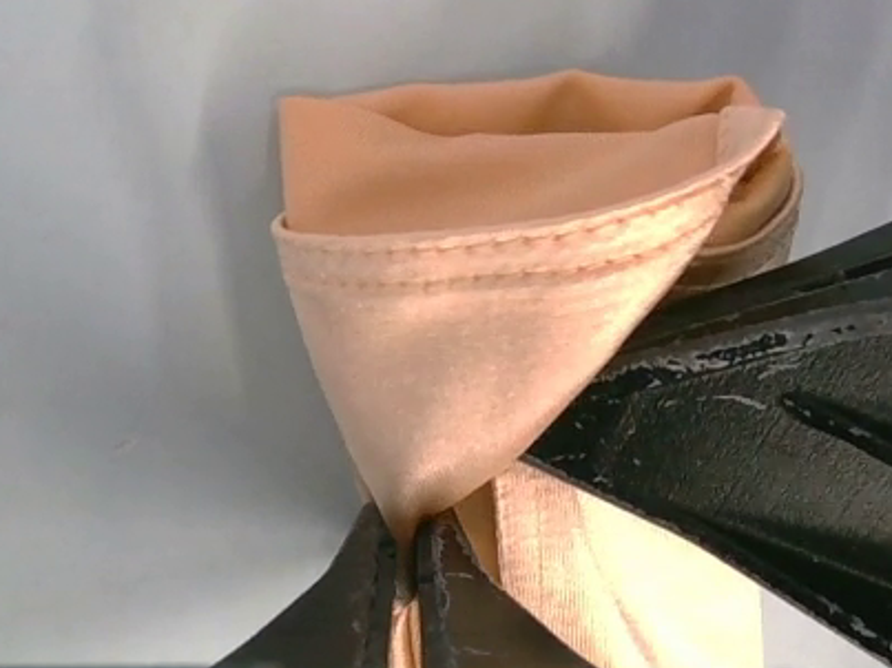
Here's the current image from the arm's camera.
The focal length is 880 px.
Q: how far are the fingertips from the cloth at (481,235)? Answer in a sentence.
Measured at the fingertips, my distance to the cloth at (481,235) is 6.5 cm.
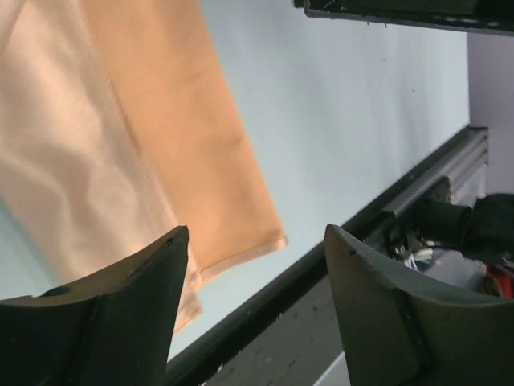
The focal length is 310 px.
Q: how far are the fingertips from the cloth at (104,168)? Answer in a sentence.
Measured at the fingertips, my distance to the cloth at (104,168) is 10.6 cm.
